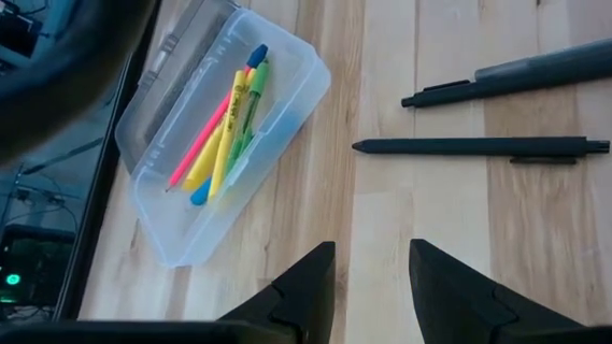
fingertip closer (the yellow pen at <240, 80> or the black pen at <529, 149>):
black pen
